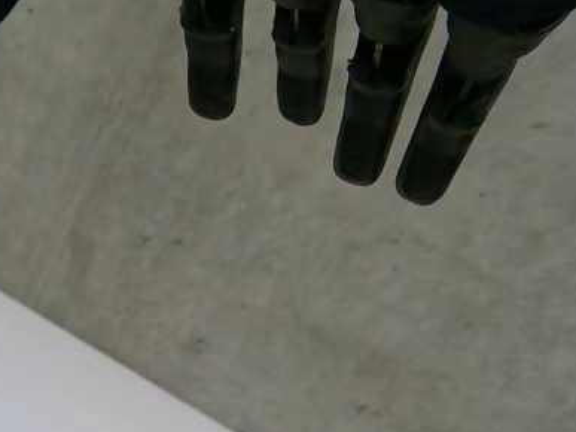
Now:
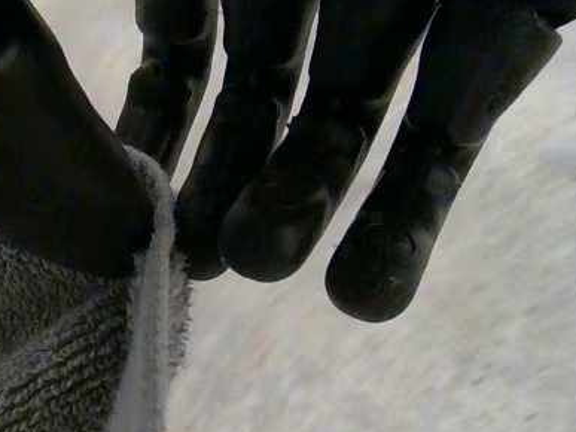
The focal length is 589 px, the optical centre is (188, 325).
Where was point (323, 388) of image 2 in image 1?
[301, 189]
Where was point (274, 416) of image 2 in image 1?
[257, 220]
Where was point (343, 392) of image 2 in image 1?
[318, 191]
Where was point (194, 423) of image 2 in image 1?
[182, 237]
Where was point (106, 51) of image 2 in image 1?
out of view
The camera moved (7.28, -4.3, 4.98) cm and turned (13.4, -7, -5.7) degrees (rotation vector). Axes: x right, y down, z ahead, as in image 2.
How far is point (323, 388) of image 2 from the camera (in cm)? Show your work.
Same point in image 1: (301, 189)
Lens distortion: small
With the camera's turn undone = (301, 189) rotated by (-13.4, 7, 5.7) degrees = (381, 342)
Shift in x = 381 - 323 = 58 px
Pixels from centre = 381 - 188 = 193 px
Depth = (focal length × move right - pixels from centre × move ahead) / shift = (589 × 7.28 - 193 × 4.98) / 58 = (4287.92 - 961.14) / 58 = 3326.78 / 58 = 57.4 cm
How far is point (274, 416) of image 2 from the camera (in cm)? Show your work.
Same point in image 1: (257, 220)
Lens distortion: small
With the camera's turn undone = (257, 220) rotated by (-13.4, 7, 5.7) degrees = (334, 369)
Shift in x = 334 - 274 = 60 px
Pixels from centre = 334 - 188 = 146 px
Depth = (focal length × move right - pixels from centre × move ahead) / shift = (589 × 7.28 - 146 × 4.98) / 60 = (4287.92 - 727.08) / 60 = 3560.84 / 60 = 59.3 cm
